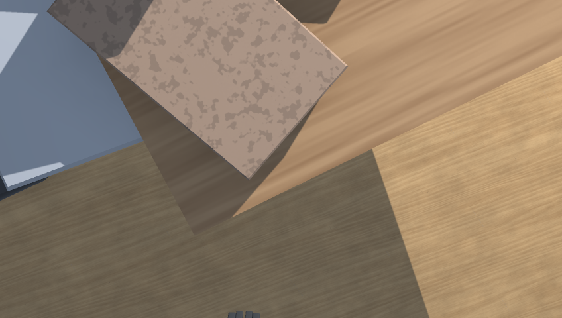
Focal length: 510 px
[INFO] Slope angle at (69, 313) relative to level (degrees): 0
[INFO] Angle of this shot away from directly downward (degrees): 9
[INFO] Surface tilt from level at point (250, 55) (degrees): 0
